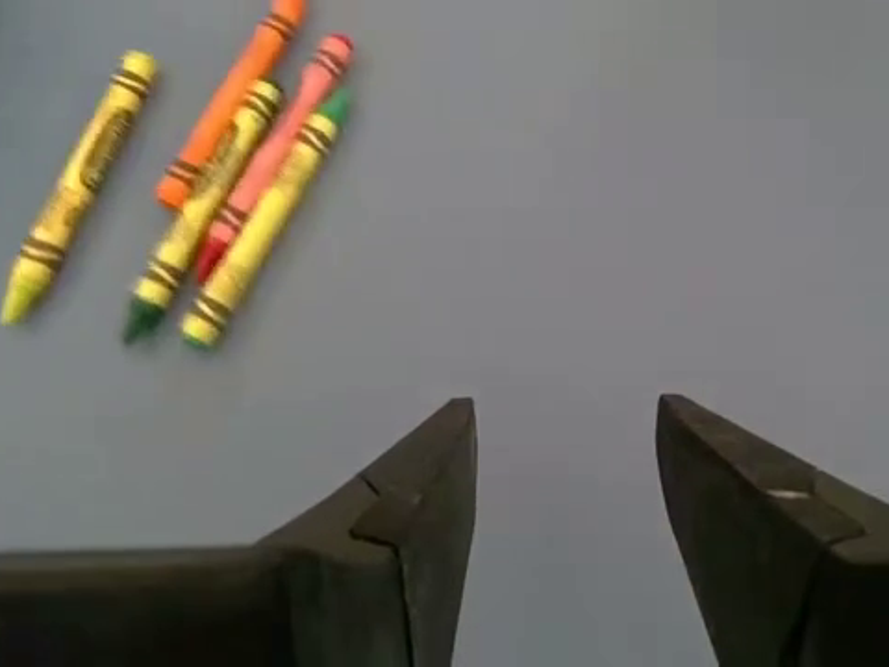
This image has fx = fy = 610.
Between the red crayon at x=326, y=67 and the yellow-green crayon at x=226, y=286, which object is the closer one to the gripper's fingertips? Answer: yellow-green crayon
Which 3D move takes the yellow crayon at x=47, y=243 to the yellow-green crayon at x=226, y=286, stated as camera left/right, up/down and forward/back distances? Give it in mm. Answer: right: 53, down: 12, back: 1
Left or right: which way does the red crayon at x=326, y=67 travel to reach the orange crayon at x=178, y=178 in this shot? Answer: left
